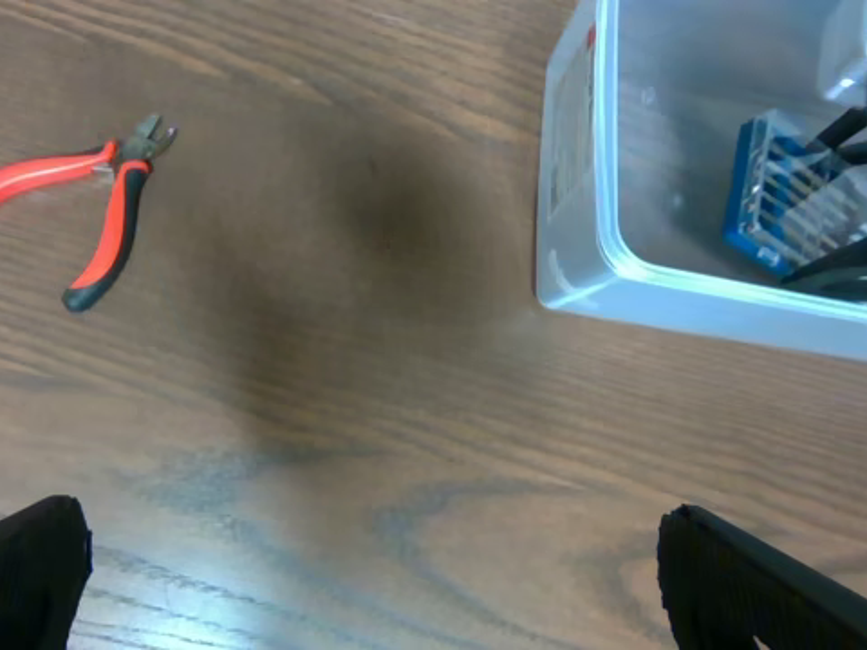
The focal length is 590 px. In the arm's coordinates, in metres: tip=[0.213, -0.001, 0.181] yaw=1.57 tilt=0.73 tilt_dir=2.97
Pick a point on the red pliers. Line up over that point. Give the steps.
Red pliers: pixel (125, 156)
Spot straight below the gripper: (311, 498)
Error right in the picture ≈ -0.103 m
Error up in the picture ≈ 0.169 m
Picture right, in the arm's axes = (cos(yaw), sin(yaw)) = (cos(1.57), sin(1.57)) = (0.001, 1.000)
Picture up, in the arm's axes = (-sin(yaw), cos(yaw)) = (-1.000, 0.001)
Move = error right · picture right + error up · picture up = -0.103 · (0.001, 1.000) + 0.169 · (-1.000, 0.001) = (-0.169, -0.103) m
Target = tip + move = (0.213, -0.001) + (-0.169, -0.103) = (0.044, -0.104) m
Distance to move = √((-0.169)² + (-0.103)²) = 0.198 m
Lined up to begin with (within 0.02 m)? 0.198 ≥ 0.02, so no
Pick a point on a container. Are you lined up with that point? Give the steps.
Container: pixel (671, 69)
Spot straight below the gripper: (311, 498)
Error right in the picture ≈ 0.216 m
Error up in the picture ≈ 0.262 m
Picture right, in the arm's axes = (cos(yaw), sin(yaw)) = (cos(1.57), sin(1.57)) = (0.001, 1.000)
Picture up, in the arm's axes = (-sin(yaw), cos(yaw)) = (-1.000, 0.001)
Move = error right · picture right + error up · picture up = 0.216 · (0.001, 1.000) + 0.262 · (-1.000, 0.001) = (-0.262, 0.216) m
Target = tip + move = (0.213, -0.001) + (-0.262, 0.216) = (-0.049, 0.215) m
Distance to move = √((-0.262)² + 0.216²) = 0.340 m
Lined up (within 0.02 m)? 0.340 ≥ 0.02, so no
